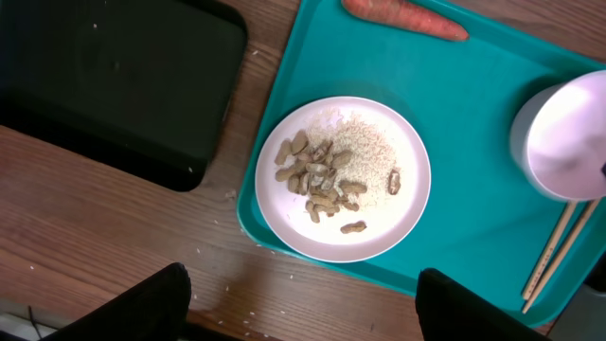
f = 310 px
Up/down (gripper camera) from the tool axis to the black tray at (113,77): up
Up/down (gripper camera) from the tool axis to the carrot at (407,17): up
gripper lateral delta to the white plate at (294,227): 11 mm left
lateral correction for the black tray at (113,77): left
the carrot at (407,17) side relative to gripper (left/right): right
